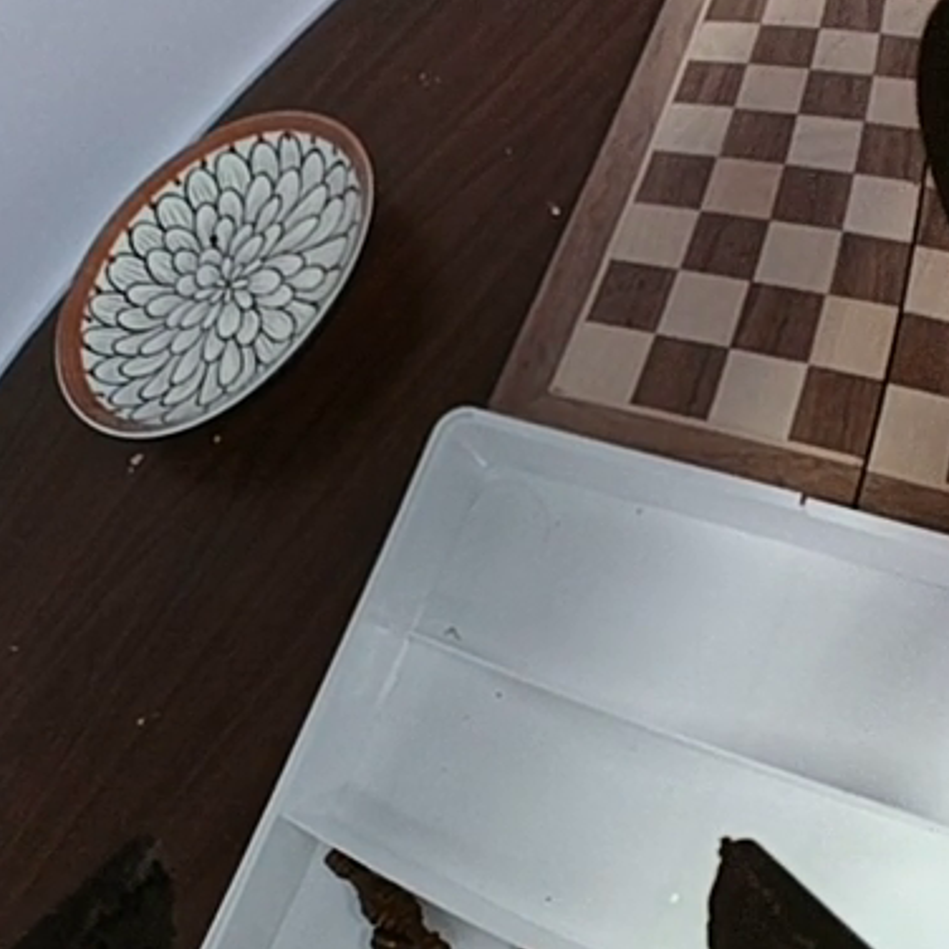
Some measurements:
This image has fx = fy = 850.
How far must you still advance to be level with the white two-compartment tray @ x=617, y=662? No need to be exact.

170 mm

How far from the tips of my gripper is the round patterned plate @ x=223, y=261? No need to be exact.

418 mm

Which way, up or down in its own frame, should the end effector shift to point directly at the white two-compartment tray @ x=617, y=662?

Down

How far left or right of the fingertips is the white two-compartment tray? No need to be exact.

Right: 62 mm

